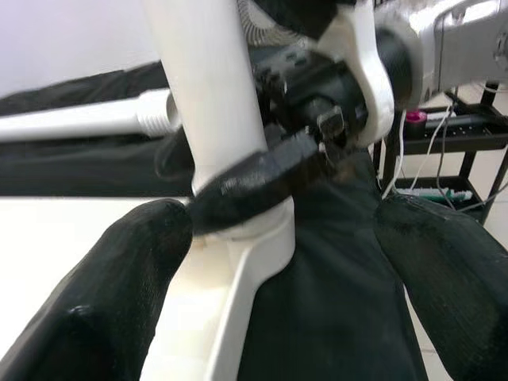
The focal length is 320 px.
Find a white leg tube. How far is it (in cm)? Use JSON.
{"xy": [198, 33], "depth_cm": 12.4}
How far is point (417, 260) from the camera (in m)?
0.080
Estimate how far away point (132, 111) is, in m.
0.356
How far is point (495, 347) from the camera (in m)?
0.057
